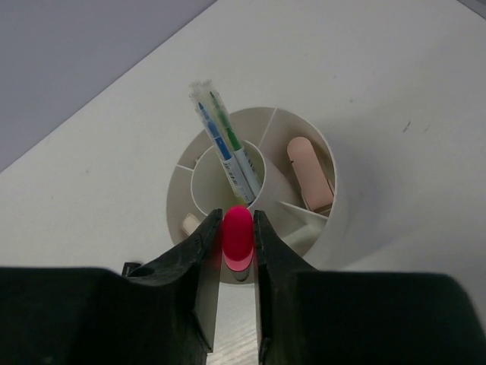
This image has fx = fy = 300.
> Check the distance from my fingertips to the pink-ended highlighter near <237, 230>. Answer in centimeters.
The separation between the fingertips and the pink-ended highlighter near <237, 230> measures 2.1 cm.
